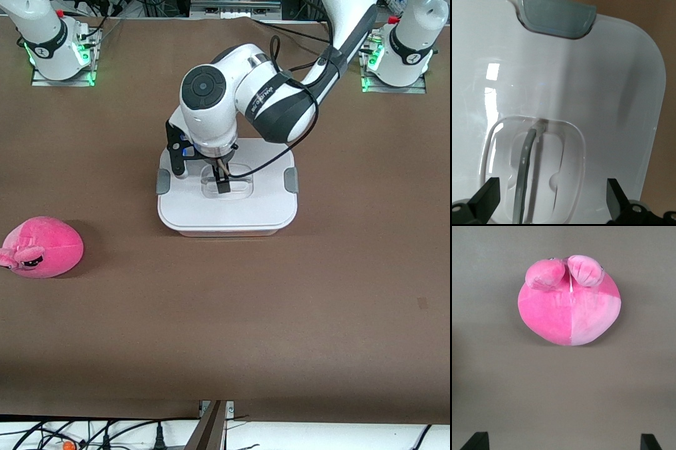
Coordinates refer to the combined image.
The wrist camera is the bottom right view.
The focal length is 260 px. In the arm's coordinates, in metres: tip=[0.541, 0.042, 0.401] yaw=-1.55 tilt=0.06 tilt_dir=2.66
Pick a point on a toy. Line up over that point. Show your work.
Toy: at (569, 309)
Spot straight below the gripper: (583, 343)
Offset right in the picture: about -0.016 m
Offset up in the picture: about 0.075 m
Picture right, in the arm's axes = (cos(yaw), sin(yaw)) = (cos(-1.55), sin(-1.55)) = (0.021, -1.000)
Picture up, in the arm's axes = (-sin(yaw), cos(yaw)) = (1.000, 0.021)
Move = offset right * picture right + offset up * picture up = -0.016 * (0.021, -1.000) + 0.075 * (1.000, 0.021) = (0.075, 0.018) m
New position = tip + move = (0.541, 0.042) + (0.075, 0.018) = (0.616, 0.060) m
Length of the move = sqrt(0.075^2 + 0.018^2) = 0.077 m
Lined up already (within 0.02 m)? 0.077 >= 0.02, so no
